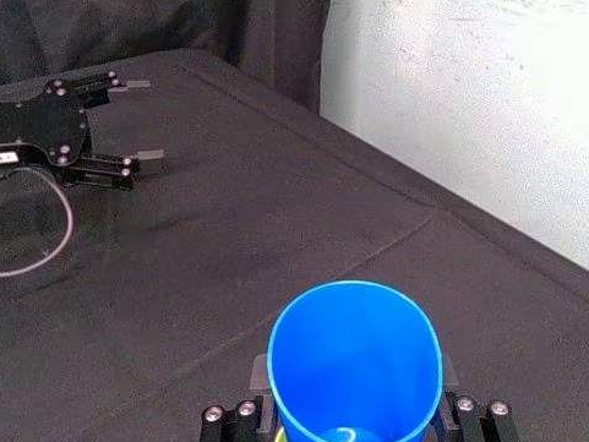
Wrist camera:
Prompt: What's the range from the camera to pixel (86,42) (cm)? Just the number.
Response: 75

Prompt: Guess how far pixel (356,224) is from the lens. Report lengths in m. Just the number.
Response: 0.45

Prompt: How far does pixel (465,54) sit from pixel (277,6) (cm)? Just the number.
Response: 33

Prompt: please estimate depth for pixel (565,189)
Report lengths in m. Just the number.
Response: 0.66

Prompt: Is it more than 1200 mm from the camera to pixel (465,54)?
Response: no

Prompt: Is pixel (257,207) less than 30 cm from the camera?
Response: no

